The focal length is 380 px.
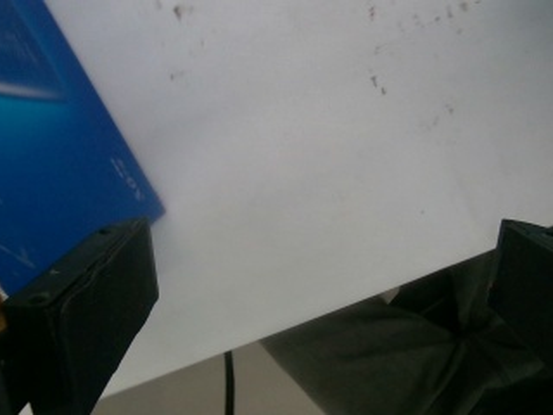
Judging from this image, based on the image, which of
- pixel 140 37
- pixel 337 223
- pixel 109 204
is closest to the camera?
pixel 109 204

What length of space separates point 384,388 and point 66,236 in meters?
0.36

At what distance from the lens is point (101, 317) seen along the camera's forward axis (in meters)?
0.07

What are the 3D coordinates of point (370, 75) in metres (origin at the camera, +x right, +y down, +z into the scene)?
(0.067, -0.095, 0.267)

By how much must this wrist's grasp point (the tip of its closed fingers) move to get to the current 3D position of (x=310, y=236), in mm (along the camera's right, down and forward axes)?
(15, 15, 189)

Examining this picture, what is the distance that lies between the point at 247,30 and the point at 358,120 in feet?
0.33

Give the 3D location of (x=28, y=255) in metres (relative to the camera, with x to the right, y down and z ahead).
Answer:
(-0.099, 0.019, 0.151)

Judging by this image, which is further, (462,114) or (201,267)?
(201,267)

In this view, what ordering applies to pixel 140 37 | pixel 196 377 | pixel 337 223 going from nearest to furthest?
pixel 140 37 → pixel 337 223 → pixel 196 377

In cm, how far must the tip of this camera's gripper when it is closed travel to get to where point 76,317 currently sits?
6.8

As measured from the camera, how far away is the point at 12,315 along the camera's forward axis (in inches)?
2.38

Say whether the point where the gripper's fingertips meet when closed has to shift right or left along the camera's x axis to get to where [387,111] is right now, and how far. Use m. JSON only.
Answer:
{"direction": "right", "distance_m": 0.070}

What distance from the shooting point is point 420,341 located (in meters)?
0.41

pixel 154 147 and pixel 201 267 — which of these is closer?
pixel 154 147

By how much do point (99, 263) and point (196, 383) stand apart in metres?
1.13

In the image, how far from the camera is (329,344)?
0.41 meters

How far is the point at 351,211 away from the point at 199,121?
135 millimetres

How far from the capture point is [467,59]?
0.865 ft

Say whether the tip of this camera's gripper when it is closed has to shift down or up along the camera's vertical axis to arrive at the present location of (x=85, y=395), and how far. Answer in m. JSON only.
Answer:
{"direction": "down", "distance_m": 0.027}

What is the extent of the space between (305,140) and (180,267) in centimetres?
14.4

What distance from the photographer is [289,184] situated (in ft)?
0.95

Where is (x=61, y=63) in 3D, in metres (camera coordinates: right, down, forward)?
(-0.138, -0.093, 0.241)

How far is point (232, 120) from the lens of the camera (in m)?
0.28

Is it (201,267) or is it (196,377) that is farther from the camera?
(196,377)

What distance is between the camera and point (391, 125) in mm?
277

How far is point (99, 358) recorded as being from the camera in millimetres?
74

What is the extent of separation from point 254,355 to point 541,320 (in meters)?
1.06
